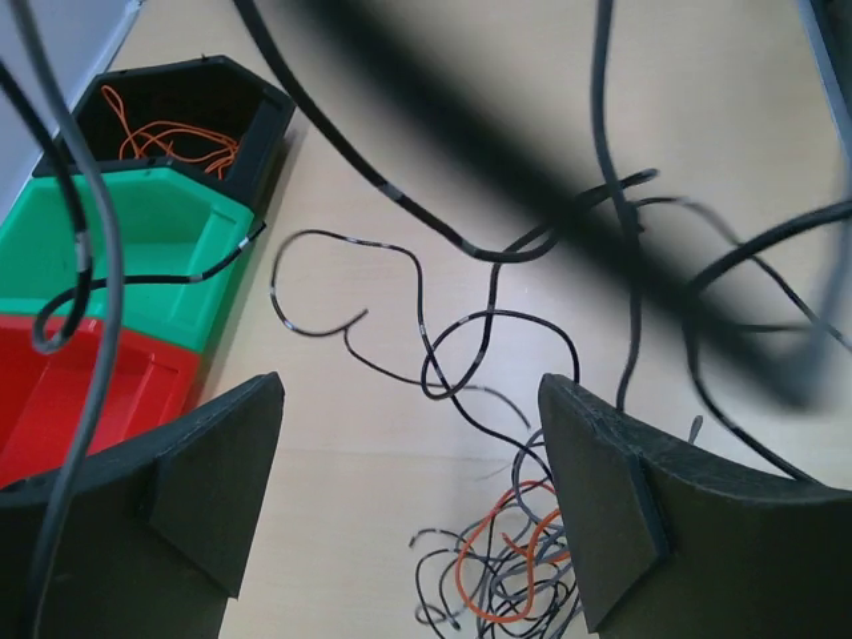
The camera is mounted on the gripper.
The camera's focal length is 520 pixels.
The axial distance from the jaws to the black bin at pixel x=260, y=127 is 31.5 centimetres.
Horizontally, the black bin at pixel x=260, y=127 is offset from the gripper to the left.
